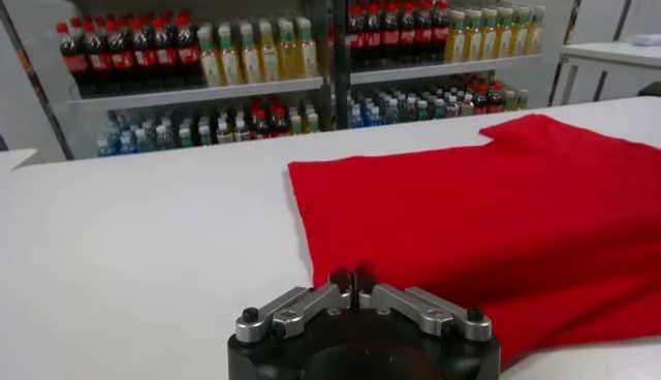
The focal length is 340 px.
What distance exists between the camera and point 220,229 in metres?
0.372

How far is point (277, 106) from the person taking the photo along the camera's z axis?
4.603 feet

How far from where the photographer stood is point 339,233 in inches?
13.54

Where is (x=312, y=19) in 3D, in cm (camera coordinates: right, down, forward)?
(-6.9, -66.5, 128.1)

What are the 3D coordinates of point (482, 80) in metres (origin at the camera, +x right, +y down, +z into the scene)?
(0.723, -0.548, 1.611)

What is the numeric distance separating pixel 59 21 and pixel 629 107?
5.791 ft

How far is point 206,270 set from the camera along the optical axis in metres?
0.320

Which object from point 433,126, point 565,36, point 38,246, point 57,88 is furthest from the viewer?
point 565,36

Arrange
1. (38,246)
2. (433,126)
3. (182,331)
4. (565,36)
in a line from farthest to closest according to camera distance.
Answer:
1. (565,36)
2. (433,126)
3. (38,246)
4. (182,331)

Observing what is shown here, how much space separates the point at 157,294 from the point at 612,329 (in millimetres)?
357

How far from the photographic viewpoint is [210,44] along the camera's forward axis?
1.200 metres

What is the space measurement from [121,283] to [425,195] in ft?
1.071

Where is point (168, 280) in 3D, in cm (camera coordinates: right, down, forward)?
(-14.8, 7.8, 31.0)

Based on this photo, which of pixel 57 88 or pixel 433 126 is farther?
pixel 57 88

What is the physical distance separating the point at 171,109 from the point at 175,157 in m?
1.096

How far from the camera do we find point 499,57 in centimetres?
145.6

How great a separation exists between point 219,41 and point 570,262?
1.275 metres

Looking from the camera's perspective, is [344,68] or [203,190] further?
[344,68]

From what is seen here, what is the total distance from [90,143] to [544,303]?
1517 mm

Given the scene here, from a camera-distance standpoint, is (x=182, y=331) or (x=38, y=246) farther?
(x=38, y=246)

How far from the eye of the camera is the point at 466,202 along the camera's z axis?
0.383 meters

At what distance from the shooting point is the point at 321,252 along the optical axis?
32.1 centimetres

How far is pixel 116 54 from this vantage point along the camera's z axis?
114.1 centimetres
